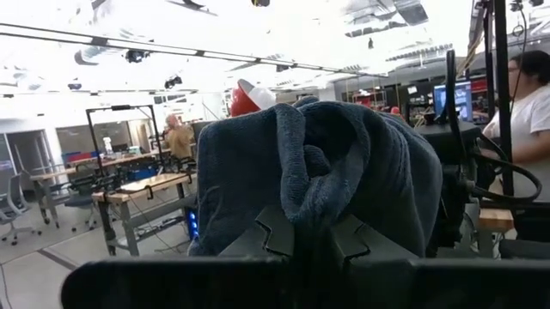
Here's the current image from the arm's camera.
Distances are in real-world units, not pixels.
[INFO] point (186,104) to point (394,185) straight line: 5.07 meters
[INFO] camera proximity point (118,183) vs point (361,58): point (118,183)
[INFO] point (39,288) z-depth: 2.85 meters
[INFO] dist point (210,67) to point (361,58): 2.69 meters
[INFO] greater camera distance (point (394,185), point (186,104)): point (186,104)
